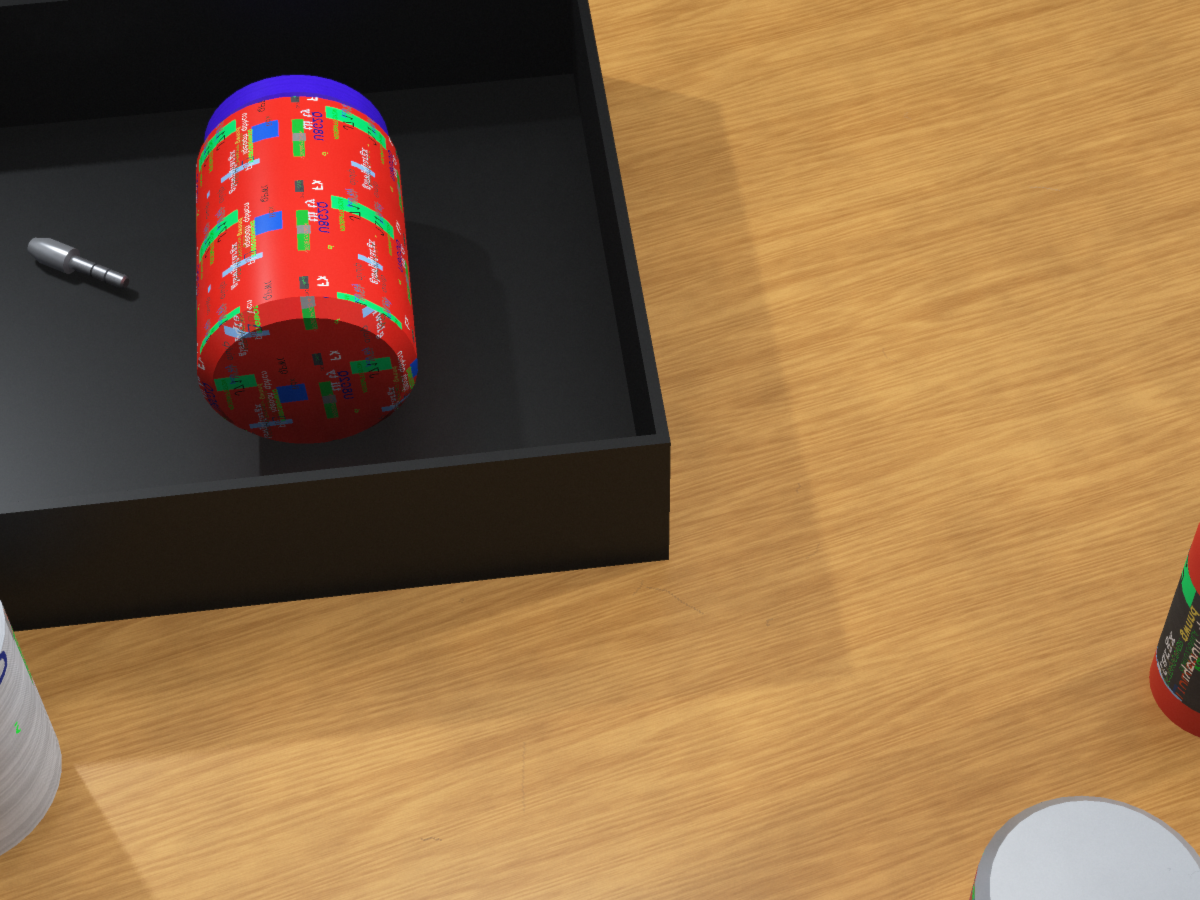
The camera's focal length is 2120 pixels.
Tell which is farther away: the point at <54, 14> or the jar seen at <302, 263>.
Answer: point at <54, 14>
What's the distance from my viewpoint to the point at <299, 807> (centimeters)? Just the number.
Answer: 78.9
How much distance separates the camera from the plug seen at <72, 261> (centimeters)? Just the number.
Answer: 95.2
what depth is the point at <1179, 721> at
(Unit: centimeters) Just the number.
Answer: 80.2
